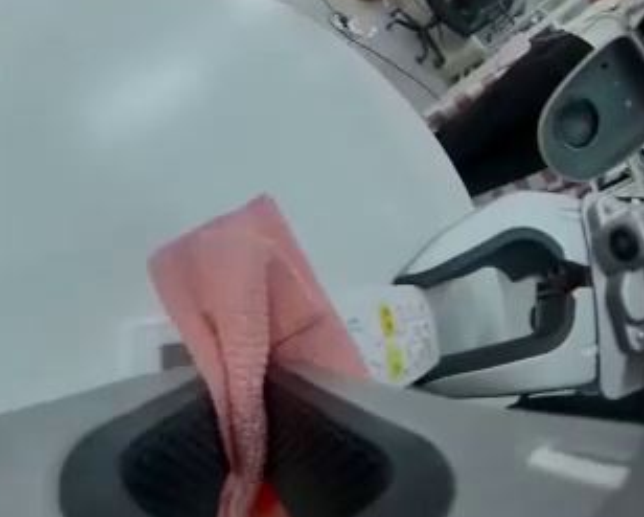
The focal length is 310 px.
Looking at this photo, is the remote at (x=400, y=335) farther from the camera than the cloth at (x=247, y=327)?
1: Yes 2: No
1
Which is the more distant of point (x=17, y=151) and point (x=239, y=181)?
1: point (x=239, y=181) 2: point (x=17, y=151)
1
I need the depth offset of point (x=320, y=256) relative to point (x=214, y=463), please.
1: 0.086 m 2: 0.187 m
1
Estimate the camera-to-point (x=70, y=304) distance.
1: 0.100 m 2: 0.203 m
1
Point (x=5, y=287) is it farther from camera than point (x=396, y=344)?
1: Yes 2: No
2
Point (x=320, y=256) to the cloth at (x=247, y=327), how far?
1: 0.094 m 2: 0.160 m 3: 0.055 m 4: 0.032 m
1
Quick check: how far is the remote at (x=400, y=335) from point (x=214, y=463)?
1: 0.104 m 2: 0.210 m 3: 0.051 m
1
